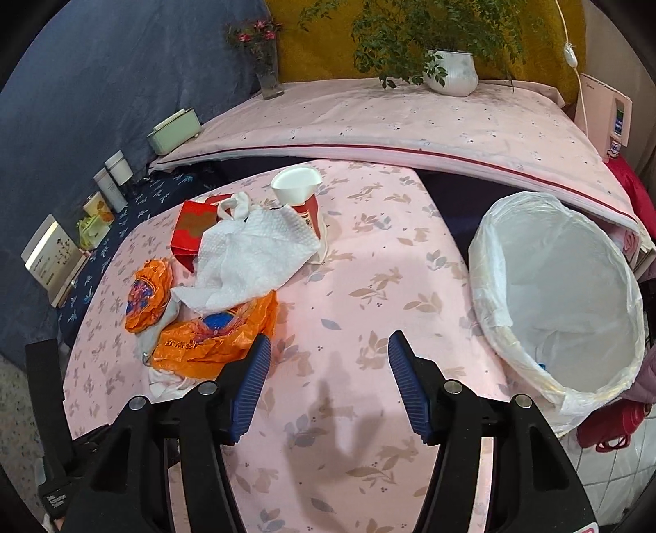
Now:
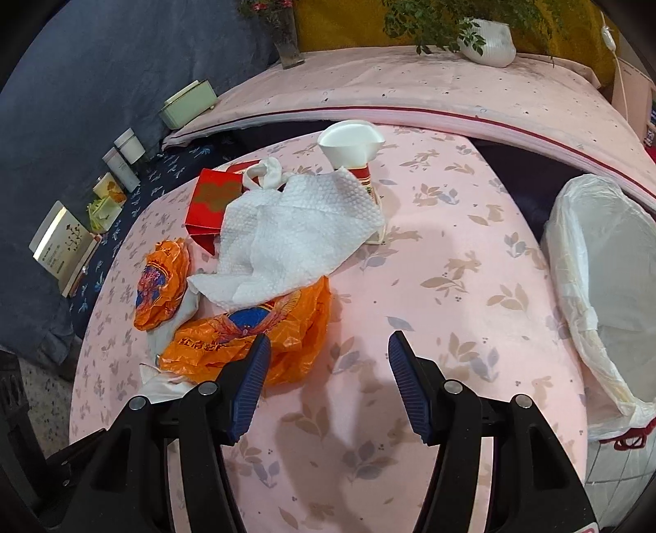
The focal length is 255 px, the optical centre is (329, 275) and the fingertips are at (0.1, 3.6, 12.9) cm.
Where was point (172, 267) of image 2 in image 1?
[158, 281]
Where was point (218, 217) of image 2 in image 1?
[196, 241]
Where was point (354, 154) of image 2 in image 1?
[296, 194]
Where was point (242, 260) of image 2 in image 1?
[214, 276]
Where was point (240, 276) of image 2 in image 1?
[212, 289]
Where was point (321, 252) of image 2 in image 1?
[273, 270]
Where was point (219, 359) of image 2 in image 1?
[196, 355]
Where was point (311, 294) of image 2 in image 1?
[264, 303]
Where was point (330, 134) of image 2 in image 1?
[281, 177]
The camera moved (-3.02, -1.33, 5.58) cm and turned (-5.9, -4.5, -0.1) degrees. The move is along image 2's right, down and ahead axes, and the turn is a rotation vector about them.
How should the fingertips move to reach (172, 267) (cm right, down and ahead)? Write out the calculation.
Same point in image 1: (158, 281)
Lens distortion: too large to triangulate
Depth ≈ 24.8 cm
Right of the camera ≈ -17.8 cm
Down from the camera ≈ -0.9 cm
From the fingertips = (right, down, depth) − fingertips = (-17.8, -0.9, 24.8) − (0.1, 3.6, 12.9) = (-17.9, -4.5, 11.9) cm
Between the fingers? no
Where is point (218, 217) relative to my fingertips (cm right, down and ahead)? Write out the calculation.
Same point in image 1: (196, 241)
Lens distortion: too large to triangulate
Depth ≈ 23.2 cm
Right of the camera ≈ -11.1 cm
Down from the camera ≈ -5.8 cm
From the fingertips = (right, down, depth) − fingertips = (-11.1, -5.8, 23.2) − (0.1, 3.6, 12.9) = (-11.2, -9.4, 10.3) cm
Between the fingers? no
